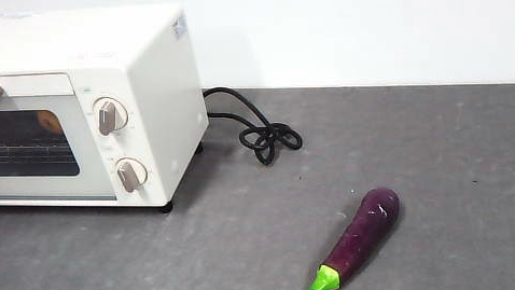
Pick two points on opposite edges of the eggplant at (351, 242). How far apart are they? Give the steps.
Physical size: about 3.5 cm
Edge pixels: (341, 236), (369, 254)
Apparent size = sqrt((369 - 341)^2 + (254 - 236)^2) = 33 px
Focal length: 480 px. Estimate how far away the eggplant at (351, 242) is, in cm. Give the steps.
Distance = focal length * physical size / apparent size = 480 * 3.5 / 33 = 50.9 cm
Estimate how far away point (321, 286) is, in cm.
48.2
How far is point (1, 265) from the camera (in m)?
0.571
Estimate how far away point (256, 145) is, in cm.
67.8
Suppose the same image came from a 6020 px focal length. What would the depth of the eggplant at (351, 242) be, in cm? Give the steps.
Distance = focal length * physical size / apparent size = 6020 * 3.5 / 33 = 638.5 cm
